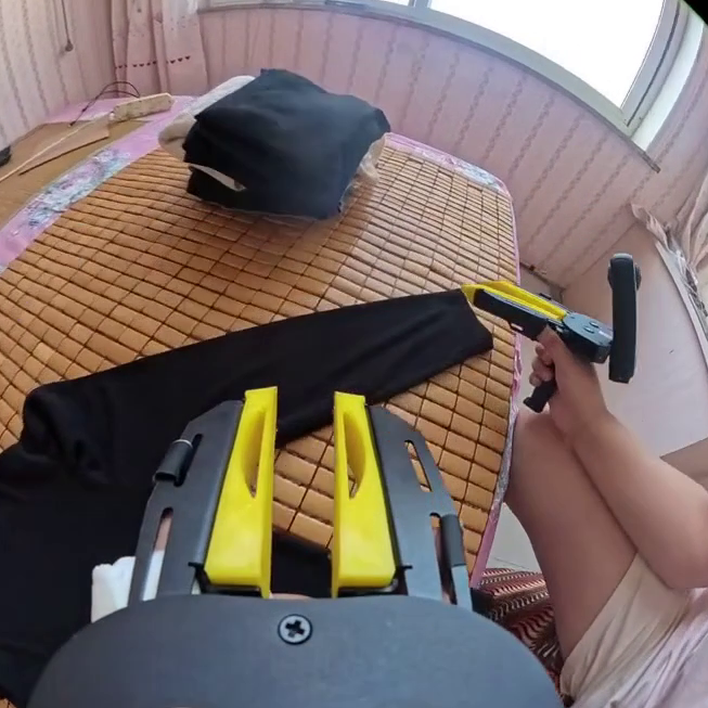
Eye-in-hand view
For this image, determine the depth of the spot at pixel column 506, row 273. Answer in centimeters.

Close to 55.9 cm.

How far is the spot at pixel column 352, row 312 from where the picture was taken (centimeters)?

The depth is 40.2 cm.

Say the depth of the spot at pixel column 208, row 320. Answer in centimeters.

35.7 cm.

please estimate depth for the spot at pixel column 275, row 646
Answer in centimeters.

That's 3.5 cm.

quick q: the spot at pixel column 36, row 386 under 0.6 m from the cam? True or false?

True.

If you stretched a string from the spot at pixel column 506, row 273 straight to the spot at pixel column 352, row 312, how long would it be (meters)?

They're about 0.356 m apart.

